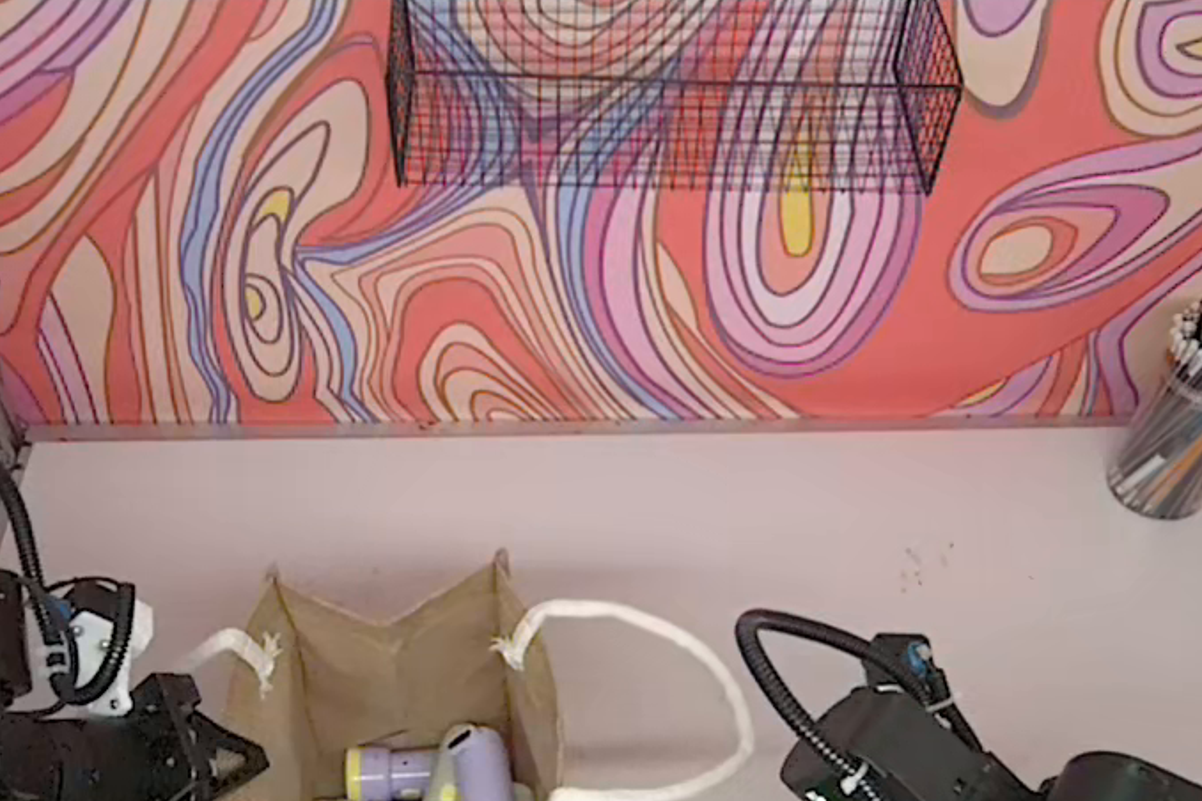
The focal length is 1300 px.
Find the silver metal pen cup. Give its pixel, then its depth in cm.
(1169, 461), 111.5 cm
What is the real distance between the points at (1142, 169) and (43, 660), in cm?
90.2
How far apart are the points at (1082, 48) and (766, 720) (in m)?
0.707
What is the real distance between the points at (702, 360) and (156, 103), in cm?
52.0
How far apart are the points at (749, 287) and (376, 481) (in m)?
0.421
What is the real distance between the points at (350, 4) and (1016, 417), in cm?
72.0
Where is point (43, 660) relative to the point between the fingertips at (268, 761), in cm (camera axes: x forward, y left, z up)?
-7.1, 10.4, 6.5
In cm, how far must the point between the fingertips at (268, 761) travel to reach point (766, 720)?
34.4
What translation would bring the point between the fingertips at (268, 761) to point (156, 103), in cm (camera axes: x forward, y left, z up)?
24.6, 14.4, 47.2
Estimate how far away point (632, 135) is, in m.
1.041
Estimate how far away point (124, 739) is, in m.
0.666
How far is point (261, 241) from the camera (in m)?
1.110
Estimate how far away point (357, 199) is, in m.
1.077
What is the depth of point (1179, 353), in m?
1.052
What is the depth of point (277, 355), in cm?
119.9
